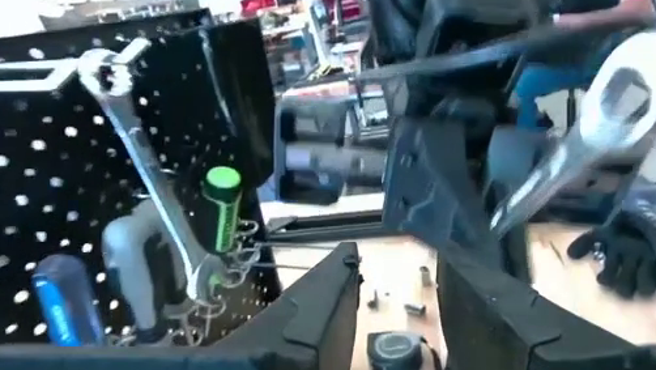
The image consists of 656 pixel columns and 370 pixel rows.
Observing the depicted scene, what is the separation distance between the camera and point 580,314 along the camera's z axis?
50.4 cm

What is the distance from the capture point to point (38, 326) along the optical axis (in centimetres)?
27.2

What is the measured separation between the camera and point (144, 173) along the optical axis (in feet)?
0.768

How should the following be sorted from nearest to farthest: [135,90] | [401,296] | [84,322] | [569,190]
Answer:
[569,190], [84,322], [135,90], [401,296]

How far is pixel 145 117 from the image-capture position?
14.47 inches

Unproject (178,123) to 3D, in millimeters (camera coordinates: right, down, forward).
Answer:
(-125, -52, 370)

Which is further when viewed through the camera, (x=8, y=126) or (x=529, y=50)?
(x=8, y=126)

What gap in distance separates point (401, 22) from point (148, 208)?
0.192 m

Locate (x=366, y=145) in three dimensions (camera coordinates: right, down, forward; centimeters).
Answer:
(2.0, -2.0, 21.1)

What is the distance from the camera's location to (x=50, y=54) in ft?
0.940

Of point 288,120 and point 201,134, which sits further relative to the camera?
point 201,134

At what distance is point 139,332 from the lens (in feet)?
0.926

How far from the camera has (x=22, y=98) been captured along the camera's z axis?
270 millimetres

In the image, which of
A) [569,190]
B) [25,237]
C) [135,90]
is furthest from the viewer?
[135,90]

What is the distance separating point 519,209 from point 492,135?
0.049 m

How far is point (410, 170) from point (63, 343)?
20.8cm

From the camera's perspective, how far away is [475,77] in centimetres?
20.1

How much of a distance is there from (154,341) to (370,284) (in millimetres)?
418

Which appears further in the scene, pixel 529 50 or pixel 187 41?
pixel 187 41

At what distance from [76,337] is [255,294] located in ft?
0.961

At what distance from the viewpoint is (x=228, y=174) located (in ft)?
1.001

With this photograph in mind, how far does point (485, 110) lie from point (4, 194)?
0.893 feet

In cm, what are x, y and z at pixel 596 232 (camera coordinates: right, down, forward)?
(39.4, 6.9, 58.6)
